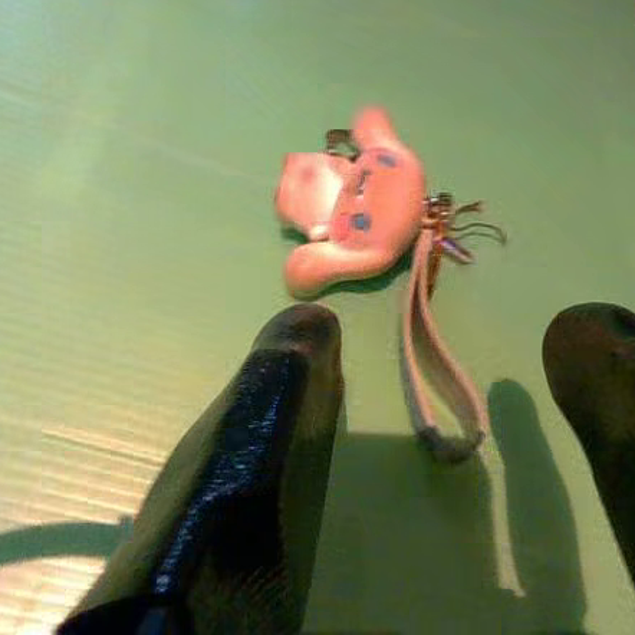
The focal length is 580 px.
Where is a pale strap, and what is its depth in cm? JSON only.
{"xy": [464, 401], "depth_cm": 13.1}
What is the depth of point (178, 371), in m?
0.12
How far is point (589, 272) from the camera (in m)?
0.17
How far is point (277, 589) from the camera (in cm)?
6.5
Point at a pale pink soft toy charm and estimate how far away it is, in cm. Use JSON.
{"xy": [359, 207], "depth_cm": 14.1}
